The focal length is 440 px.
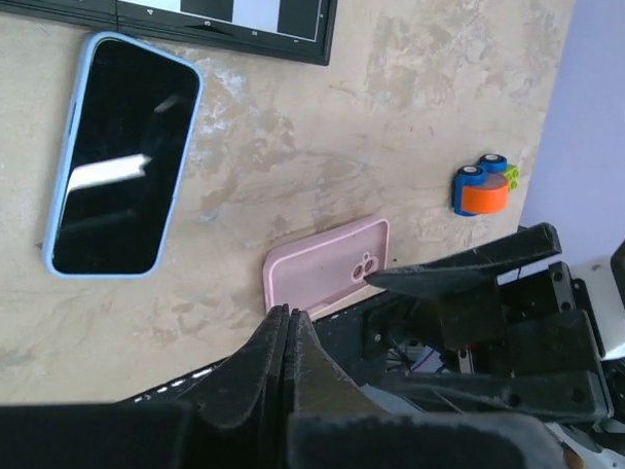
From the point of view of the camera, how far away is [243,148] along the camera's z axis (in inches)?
13.53

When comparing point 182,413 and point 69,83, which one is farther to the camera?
point 69,83

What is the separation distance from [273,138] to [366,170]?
12.0cm

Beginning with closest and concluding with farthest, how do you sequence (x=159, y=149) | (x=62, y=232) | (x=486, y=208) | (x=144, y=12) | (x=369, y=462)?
1. (x=369, y=462)
2. (x=144, y=12)
3. (x=62, y=232)
4. (x=159, y=149)
5. (x=486, y=208)

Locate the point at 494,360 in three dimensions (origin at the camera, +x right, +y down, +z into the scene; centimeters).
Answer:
(12.1, 8.3, 29.0)

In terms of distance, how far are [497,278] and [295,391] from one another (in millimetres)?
257

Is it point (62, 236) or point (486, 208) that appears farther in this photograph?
point (486, 208)

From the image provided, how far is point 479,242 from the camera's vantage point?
0.657 meters

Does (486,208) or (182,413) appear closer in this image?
(182,413)

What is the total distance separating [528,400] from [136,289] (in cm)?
26.9

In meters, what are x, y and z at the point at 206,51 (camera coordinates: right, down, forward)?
(-0.072, -0.123, 0.300)

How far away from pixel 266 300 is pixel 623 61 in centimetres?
57.7

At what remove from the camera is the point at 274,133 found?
0.358m

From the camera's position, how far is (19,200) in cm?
25.8

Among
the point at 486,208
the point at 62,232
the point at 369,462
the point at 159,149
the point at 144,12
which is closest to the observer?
the point at 369,462

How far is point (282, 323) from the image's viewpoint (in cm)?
12.1

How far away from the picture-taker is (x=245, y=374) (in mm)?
87

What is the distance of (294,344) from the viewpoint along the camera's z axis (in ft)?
0.344

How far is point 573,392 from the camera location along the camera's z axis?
23.6cm

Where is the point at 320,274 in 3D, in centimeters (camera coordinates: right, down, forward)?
(0.8, 4.0, 44.2)

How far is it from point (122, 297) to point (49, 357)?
0.060 meters

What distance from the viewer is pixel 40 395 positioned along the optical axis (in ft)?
0.997

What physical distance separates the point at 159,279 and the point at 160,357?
71 mm
